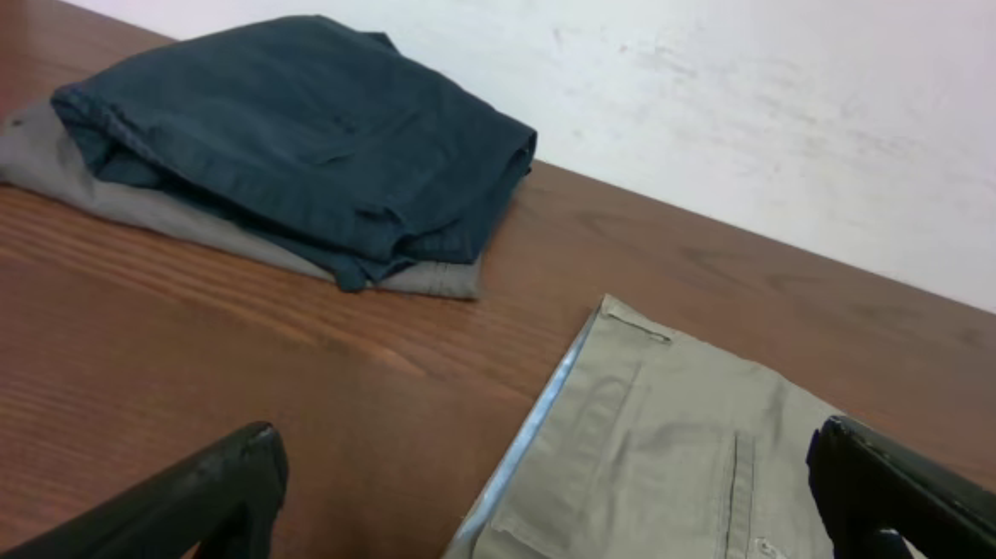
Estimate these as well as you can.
Q: How far forward is the khaki cloth at (43, 167), measured from the fingertips along where the gripper points? (Unit: centimetres)
A: 24
Q: Which direction and how far sideways to align the fingertips with the khaki cloth at (43, 167)? (Unit: centimetres)
A: left by 30
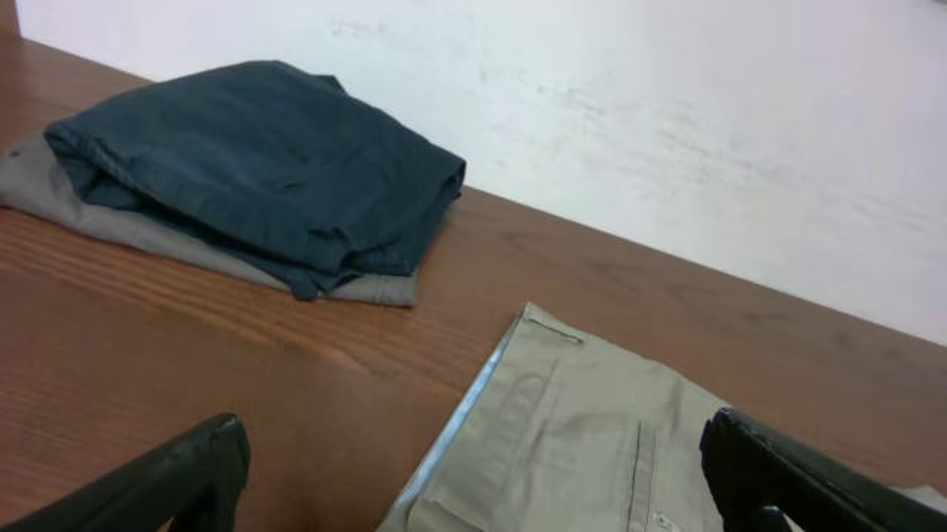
Q: How far forward is the khaki cloth at (564, 452), measured from the fingertips along where the gripper points? (Unit: centimetres)
A: 15
Q: Which direction and how far sideways to align the fingertips with the khaki cloth at (564, 452)? (Unit: centimetres)
A: right by 6
